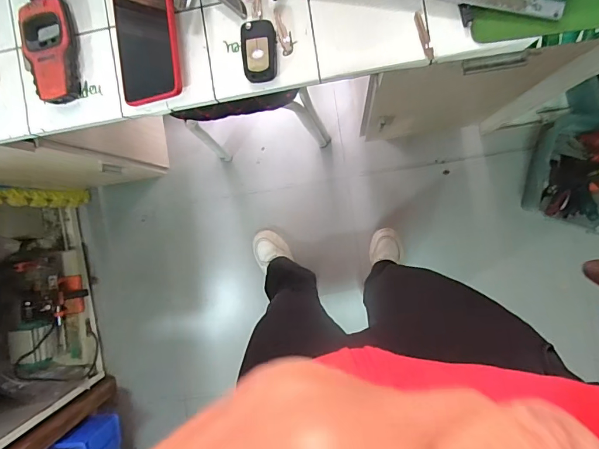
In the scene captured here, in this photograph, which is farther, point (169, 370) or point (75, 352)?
point (169, 370)

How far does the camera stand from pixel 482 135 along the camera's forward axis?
1.086m

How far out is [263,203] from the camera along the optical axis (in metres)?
1.230

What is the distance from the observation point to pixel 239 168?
3.954 feet

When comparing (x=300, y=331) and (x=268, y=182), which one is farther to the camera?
(x=268, y=182)

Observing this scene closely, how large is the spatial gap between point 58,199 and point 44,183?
2.94 inches

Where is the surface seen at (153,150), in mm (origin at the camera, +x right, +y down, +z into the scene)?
(-381, -193, 1056)

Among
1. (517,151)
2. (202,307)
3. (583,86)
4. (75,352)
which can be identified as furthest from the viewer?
(202,307)

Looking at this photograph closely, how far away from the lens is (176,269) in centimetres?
132.4

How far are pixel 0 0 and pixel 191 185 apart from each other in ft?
2.514

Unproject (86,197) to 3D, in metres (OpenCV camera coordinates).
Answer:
(-0.635, -0.079, 1.203)

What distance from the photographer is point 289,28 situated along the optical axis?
0.442 metres

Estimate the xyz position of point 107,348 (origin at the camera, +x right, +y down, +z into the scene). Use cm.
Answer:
(-63.8, 41.1, 134.2)

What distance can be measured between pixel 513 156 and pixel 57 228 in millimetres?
1304

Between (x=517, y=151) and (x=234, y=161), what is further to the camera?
(x=234, y=161)

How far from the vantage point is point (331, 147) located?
1140mm

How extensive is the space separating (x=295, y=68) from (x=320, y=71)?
0.029 m

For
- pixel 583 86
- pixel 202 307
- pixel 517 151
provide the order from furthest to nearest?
pixel 202 307, pixel 517 151, pixel 583 86

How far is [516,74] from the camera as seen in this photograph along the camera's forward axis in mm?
1004

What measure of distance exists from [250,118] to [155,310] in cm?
70.5

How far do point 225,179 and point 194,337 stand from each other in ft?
1.790

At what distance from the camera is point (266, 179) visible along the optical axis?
1207mm

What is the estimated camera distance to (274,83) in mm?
450
